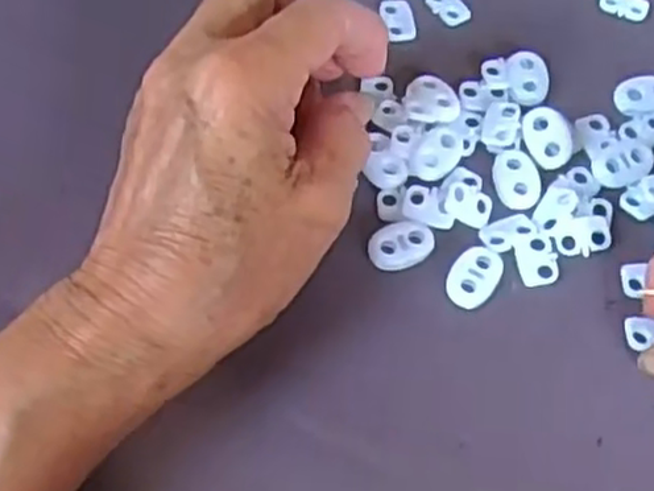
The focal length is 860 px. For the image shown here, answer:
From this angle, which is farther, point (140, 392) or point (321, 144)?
point (321, 144)

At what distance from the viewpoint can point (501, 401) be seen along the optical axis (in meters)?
0.27

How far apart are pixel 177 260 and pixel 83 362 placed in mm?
36

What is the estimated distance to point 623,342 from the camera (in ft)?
0.92

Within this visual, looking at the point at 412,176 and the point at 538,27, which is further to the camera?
the point at 538,27

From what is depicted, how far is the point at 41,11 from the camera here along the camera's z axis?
33.2 centimetres

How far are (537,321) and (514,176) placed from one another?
0.173 feet

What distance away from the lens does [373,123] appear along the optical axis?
30.8cm

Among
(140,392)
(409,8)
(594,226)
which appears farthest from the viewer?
(409,8)

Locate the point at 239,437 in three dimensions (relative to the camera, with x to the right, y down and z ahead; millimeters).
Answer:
(-27, 60, 267)

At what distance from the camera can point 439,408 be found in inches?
10.70

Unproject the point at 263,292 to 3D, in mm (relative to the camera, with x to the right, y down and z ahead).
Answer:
(-18, 13, 242)

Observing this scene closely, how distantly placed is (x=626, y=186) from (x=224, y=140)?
150 mm

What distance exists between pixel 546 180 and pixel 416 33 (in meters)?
0.08

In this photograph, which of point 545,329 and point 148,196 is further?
point 545,329

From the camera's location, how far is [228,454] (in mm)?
265

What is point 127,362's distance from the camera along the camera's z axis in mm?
228

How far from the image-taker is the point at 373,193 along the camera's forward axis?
30.2 centimetres

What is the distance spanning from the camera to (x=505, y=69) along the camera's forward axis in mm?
323

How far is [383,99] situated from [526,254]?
0.08 meters

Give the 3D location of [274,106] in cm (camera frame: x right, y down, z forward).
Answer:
(-1.4, -3.8, 23.8)

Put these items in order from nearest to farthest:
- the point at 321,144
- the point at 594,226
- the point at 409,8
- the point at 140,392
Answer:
the point at 140,392, the point at 321,144, the point at 594,226, the point at 409,8

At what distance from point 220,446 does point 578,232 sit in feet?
0.46
